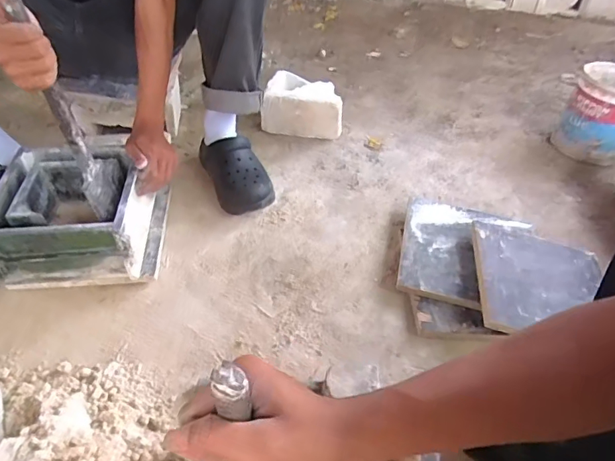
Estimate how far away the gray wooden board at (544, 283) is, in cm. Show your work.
Edges: (476, 274), (601, 274)
Real size ≈ 22.3 cm
Size in pixels = 601 - 476 = 125 px
Focal length ≈ 460 px
Distance = focal length · real size / size in pixels = 460 · 22.3 / 125 = 82.1 cm
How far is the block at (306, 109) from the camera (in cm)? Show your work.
Edges: (261, 105), (342, 105)
Real size ≈ 20.7 cm
Size in pixels = 342 - 261 = 81 px
Distance = focal length · real size / size in pixels = 460 · 20.7 / 81 = 117.6 cm
